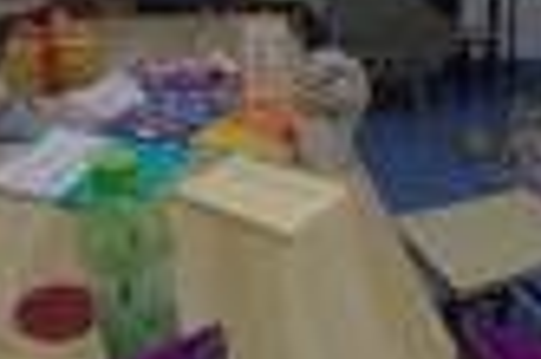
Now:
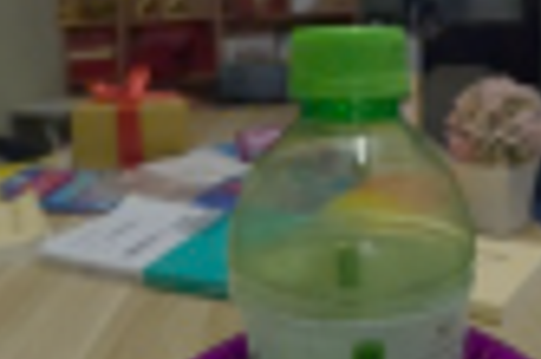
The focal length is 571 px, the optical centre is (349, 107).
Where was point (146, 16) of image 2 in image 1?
out of view
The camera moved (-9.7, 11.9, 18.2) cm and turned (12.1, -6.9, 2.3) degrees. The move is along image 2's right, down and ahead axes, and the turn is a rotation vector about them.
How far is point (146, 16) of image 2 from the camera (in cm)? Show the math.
Same point in image 1: out of view, so can't triangulate
Depth ≈ 315.3 cm
